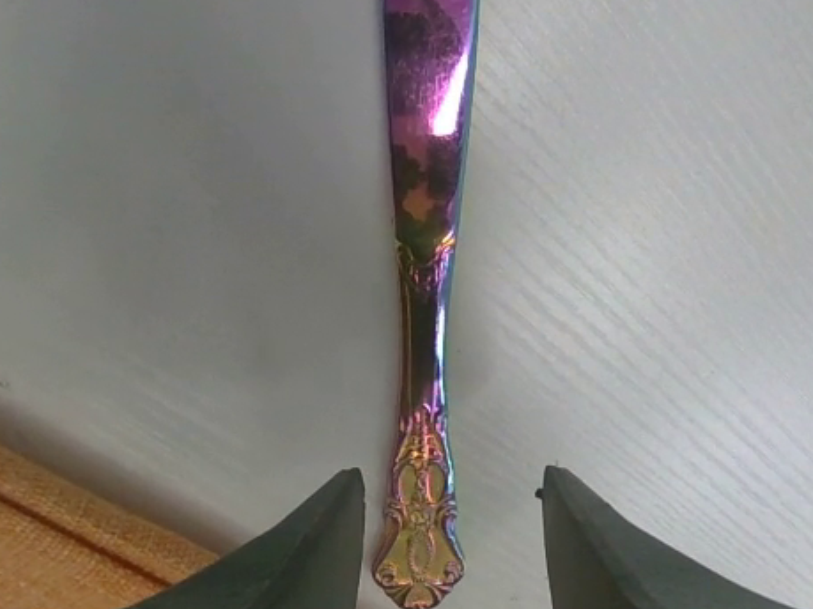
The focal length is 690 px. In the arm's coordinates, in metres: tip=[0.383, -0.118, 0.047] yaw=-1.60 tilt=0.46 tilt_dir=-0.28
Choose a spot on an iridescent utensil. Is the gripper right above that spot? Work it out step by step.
Iridescent utensil: at (429, 4)
Spot straight below the gripper: (438, 425)
Offset right in the image ≈ -0.001 m
Offset up in the image ≈ 0.093 m
Image right, in the arm's axes = (cos(yaw), sin(yaw)) = (cos(-1.60), sin(-1.60)) = (-0.029, -1.000)
Image up, in the arm's axes = (-sin(yaw), cos(yaw)) = (1.000, -0.029)
Move = offset right · image right + offset up · image up = -0.001 · (-0.029, -1.000) + 0.093 · (1.000, -0.029) = (0.093, -0.002) m
Goal = tip + move = (0.383, -0.118) + (0.093, -0.002) = (0.476, -0.120) m
Length of the move = √(0.093² + (-0.002)²) = 0.093 m
Lined up (within 0.02 m)? 0.093 ≥ 0.02, so no
